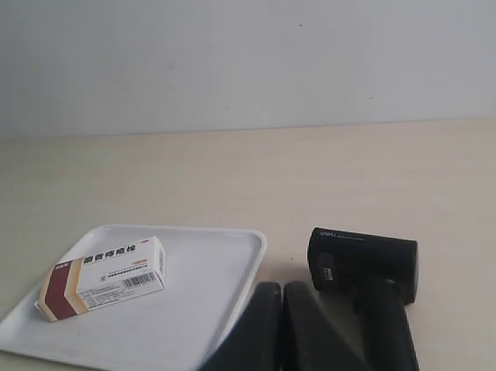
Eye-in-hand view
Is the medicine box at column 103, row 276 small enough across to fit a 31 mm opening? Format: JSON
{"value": false}
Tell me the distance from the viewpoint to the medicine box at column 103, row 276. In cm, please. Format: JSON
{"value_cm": 44.4}
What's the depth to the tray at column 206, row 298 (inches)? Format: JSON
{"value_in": 17.0}
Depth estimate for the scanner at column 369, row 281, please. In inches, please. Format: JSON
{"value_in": 14.2}
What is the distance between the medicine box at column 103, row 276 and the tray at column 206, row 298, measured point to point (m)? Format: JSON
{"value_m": 0.110}
